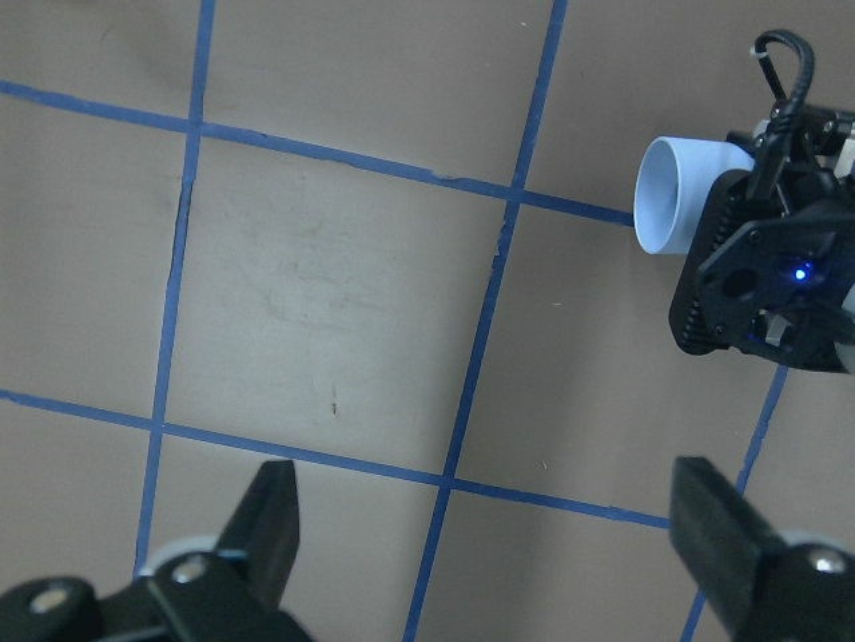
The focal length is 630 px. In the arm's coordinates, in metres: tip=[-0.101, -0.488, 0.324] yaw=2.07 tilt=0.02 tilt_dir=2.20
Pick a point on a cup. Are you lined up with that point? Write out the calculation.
Cup: pixel (677, 173)
Where the gripper would land: (456, 283)
Offset right in the picture ≈ 0.129 m
Offset up in the picture ≈ 0.078 m
Picture right, in the arm's axes = (cos(yaw), sin(yaw)) = (cos(2.07), sin(2.07)) = (-0.479, 0.878)
Picture up, in the arm's axes = (-sin(yaw), cos(yaw)) = (-0.878, -0.479)
Move = offset right · picture right + offset up · picture up = 0.129 · (-0.479, 0.878) + 0.078 · (-0.878, -0.479) = (-0.130, 0.076) m
New position = tip + move = (-0.101, -0.488) + (-0.130, 0.076) = (-0.231, -0.412) m
Distance to move = √((-0.130)² + 0.076²) = 0.151 m
Lined up (within 0.02 m)? 0.151 ≥ 0.02, so no
